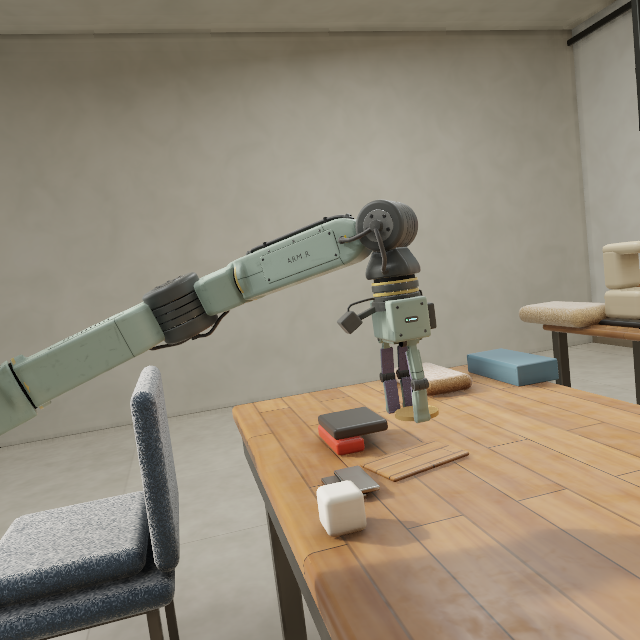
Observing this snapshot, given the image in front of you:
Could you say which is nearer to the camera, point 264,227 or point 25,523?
point 25,523

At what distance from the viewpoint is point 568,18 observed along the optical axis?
5.465 meters

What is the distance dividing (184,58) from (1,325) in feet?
9.076

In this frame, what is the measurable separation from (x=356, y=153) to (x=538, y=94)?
2.128 meters

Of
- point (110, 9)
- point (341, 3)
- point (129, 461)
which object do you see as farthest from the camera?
point (341, 3)

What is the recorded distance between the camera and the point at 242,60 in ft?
16.119

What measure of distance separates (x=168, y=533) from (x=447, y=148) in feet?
16.428

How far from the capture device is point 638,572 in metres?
0.618

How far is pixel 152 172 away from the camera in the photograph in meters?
4.772

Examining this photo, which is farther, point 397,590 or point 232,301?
point 232,301

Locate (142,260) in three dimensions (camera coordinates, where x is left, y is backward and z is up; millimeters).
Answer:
(1558, -4793, 522)

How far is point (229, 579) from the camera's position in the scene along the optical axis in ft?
7.042

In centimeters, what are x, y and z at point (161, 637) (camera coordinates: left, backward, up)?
(38.1, -131.4, -76.4)

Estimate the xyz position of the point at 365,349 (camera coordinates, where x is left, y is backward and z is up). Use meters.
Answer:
(-0.448, -5.375, -0.290)

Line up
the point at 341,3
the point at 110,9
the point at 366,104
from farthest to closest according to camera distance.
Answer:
the point at 366,104
the point at 341,3
the point at 110,9

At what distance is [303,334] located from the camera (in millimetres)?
5205

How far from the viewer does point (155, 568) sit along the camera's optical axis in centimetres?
135.0

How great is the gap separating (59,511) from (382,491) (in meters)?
1.142

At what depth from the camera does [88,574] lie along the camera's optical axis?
127.7 cm

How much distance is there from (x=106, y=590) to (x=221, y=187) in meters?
4.105

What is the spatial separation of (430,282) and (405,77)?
79.23 inches

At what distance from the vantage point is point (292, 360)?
5.192 m

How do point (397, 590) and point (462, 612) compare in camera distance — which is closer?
point (462, 612)
